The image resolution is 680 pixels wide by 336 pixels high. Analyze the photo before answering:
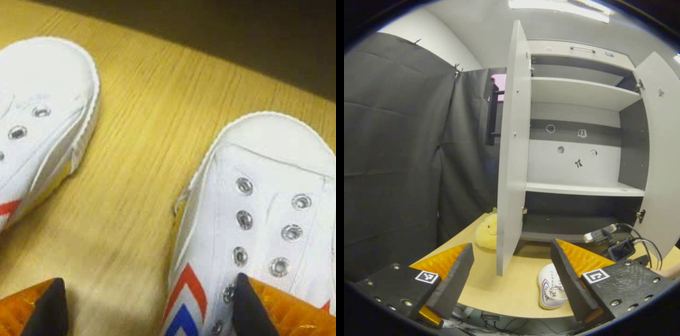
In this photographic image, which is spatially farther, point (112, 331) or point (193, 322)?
point (112, 331)

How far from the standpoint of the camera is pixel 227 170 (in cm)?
14.8

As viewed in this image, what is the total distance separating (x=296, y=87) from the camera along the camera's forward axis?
22.1 centimetres

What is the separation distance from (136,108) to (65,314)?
0.407ft

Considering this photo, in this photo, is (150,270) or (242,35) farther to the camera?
(242,35)

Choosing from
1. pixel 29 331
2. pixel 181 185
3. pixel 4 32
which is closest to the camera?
pixel 29 331

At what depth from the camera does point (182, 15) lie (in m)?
0.239

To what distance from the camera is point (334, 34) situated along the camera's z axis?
10.12 inches

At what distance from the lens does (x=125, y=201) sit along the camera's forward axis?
0.553ft

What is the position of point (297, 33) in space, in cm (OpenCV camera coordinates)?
(10.2, -11.5, 24.9)

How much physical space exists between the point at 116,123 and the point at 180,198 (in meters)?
0.058

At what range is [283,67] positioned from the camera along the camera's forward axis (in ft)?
0.748

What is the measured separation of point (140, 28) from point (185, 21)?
3.4cm

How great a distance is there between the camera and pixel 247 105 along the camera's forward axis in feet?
0.680

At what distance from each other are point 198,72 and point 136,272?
0.137 meters

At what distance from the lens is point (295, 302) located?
0.378 ft

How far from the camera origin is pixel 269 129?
0.163 meters

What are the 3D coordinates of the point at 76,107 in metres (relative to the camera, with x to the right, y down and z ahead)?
(-0.041, -0.030, 0.157)

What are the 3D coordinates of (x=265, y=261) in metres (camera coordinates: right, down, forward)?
(0.037, 0.041, 0.133)

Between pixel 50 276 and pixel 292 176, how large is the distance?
11.6cm

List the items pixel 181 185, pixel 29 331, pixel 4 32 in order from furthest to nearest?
pixel 4 32 > pixel 181 185 > pixel 29 331

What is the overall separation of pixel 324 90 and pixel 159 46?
0.381 ft
